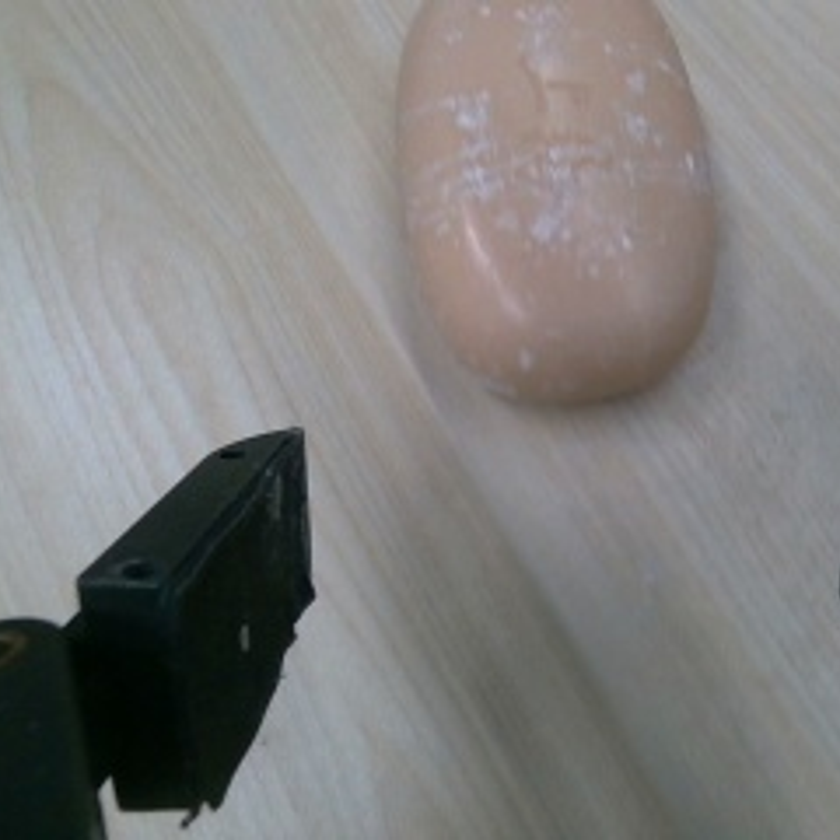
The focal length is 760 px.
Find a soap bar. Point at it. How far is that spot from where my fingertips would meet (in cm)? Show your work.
Where the fingertips would meet: at (562, 463), depth ~ 11.2 cm
Soap bar: at (558, 194), depth ~ 13.4 cm
Forward = object depth - fingertip depth = 13.4 - 11.2 = 2.2 cm
Right of the fingertips ~ 0.1 cm
Down from the fingertips ~ -4.6 cm
Straight-line distance = sqrt(forward**2 + right**2 + down**2) = sqrt(2.2**2 + 0.1**2 + (-4.6)**2) = 5.1 cm
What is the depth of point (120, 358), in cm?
15.5
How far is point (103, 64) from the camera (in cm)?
17.0
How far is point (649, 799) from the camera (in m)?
0.136
